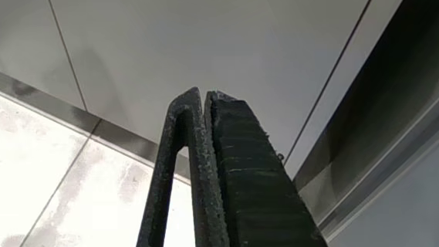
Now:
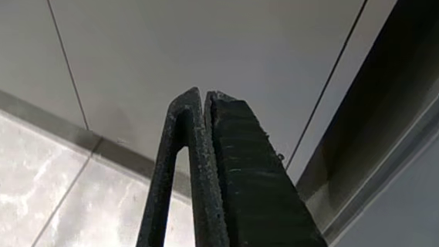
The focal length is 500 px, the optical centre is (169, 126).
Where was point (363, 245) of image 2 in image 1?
[364, 234]
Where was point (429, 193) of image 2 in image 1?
out of view
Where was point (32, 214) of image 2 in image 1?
[31, 196]
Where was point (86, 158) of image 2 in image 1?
[85, 139]
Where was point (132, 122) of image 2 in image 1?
[129, 104]
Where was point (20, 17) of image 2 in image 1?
out of view
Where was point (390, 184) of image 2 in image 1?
[399, 177]
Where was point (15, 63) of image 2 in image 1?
[10, 43]
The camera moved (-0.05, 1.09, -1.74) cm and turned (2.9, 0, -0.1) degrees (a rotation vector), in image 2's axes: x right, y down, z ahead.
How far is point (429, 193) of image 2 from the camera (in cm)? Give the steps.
In image 1: out of view, so can't triangulate
Depth ≈ 34.5 cm
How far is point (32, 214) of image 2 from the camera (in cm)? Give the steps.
In image 1: (31, 196)
Lens distortion: small
Corrected for the turn = (31, 196) rotated by (-2.9, 0, 0.1) degrees = (30, 222)
Parallax in y = 222 - 214 = 8 px, too small to triangulate
Depth ≈ 88.3 cm
